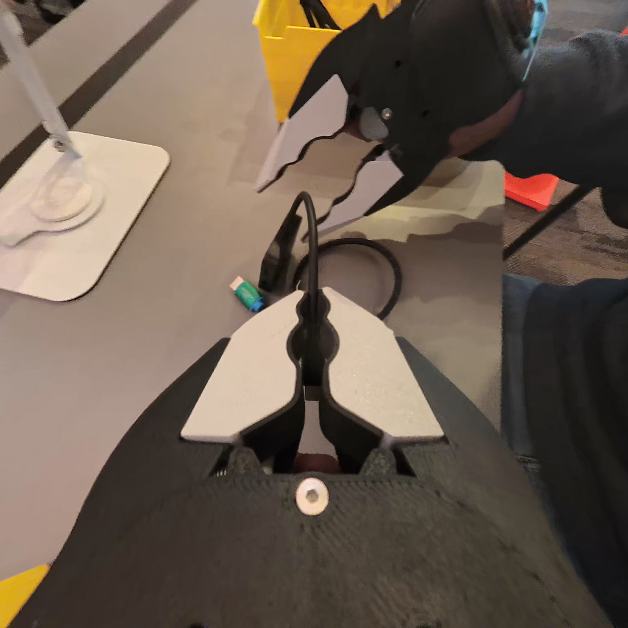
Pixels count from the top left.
Prompt: Between the switch seen at 277,258 and the yellow bin seen at 292,68, how far is it?
[A] 15 cm [B] 23 cm [C] 36 cm [D] 57 cm
Response: [B] 23 cm

Prompt: distance between point 228,161 and point 259,400?
[A] 18 cm [B] 36 cm [C] 71 cm [D] 9 cm
Response: [B] 36 cm

Prompt: Camera-to-switch seen at 277,258 range?
[A] 24 cm [B] 49 cm
Response: [A] 24 cm

Prompt: what's the real distance point 168,187 to point 1,106
[A] 8 cm [B] 31 cm [C] 16 cm [D] 4 cm
Response: [B] 31 cm

Prompt: distance from camera to the yellow bin seen at 292,68?
[A] 30 cm [B] 21 cm [C] 14 cm [D] 10 cm
Response: [A] 30 cm

Prompt: does point 68,341 sit closer to the lens than point 168,187 does
[A] Yes [B] No
Response: [A] Yes

Prompt: From the camera's point of view, is point 527,247 more than 64 cm away?
[A] Yes [B] No
Response: [A] Yes

